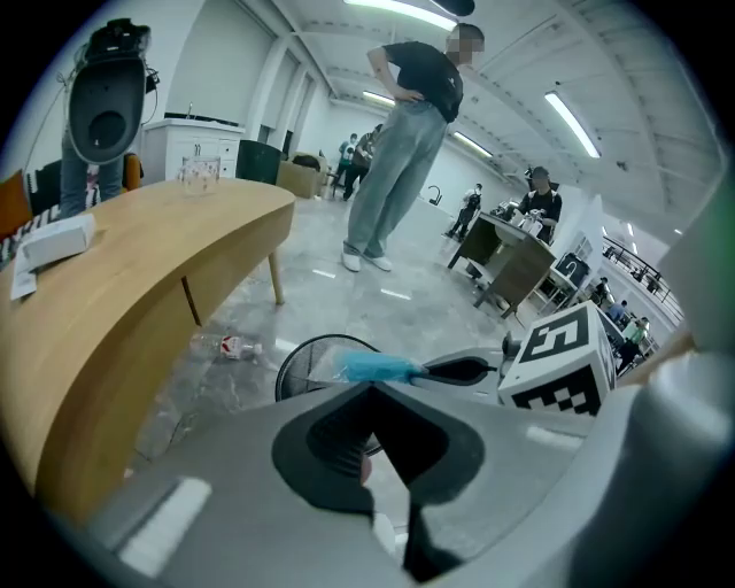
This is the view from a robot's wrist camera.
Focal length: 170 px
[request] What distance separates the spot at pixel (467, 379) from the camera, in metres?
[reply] 0.176 metres.
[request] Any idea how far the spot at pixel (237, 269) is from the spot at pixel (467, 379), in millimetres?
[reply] 398 millimetres.
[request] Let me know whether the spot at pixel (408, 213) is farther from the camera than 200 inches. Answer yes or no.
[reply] No.
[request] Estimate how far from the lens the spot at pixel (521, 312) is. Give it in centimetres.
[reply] 184.2 centimetres.
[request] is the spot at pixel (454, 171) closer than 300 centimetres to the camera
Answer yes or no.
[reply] No.
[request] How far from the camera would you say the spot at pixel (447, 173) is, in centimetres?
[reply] 381.8 centimetres.
